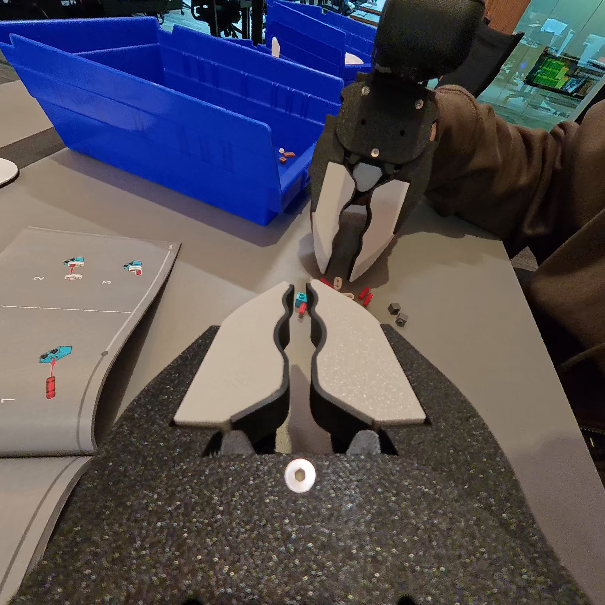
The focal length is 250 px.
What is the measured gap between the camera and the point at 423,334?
0.756 ft

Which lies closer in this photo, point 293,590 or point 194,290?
point 293,590

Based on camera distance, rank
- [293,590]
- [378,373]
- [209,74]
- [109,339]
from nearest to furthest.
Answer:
1. [293,590]
2. [378,373]
3. [109,339]
4. [209,74]

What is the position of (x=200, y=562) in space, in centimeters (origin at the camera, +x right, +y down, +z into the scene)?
(-1.6, 4.1, 4.0)

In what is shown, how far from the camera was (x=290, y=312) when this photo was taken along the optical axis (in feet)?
0.404

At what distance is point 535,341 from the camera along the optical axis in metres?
0.248

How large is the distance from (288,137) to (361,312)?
0.380m

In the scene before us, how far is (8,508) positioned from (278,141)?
1.470ft

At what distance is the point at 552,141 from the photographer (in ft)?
0.954

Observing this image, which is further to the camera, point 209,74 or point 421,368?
point 209,74

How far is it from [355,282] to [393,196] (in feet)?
0.277

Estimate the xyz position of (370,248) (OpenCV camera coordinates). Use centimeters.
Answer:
(5.9, -4.7, 22.1)

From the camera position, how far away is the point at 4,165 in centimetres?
26.5

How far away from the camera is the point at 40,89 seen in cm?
25.2

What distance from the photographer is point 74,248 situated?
0.219 metres

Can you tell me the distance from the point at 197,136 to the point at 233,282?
133 mm

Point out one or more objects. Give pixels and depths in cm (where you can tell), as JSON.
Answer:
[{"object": "dark sleeve", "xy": [507, 180], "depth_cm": 29.6}, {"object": "open instruction booklet", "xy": [65, 327], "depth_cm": 15.6}, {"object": "teal brick", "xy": [300, 298]}]

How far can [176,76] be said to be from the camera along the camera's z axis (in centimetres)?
38.0
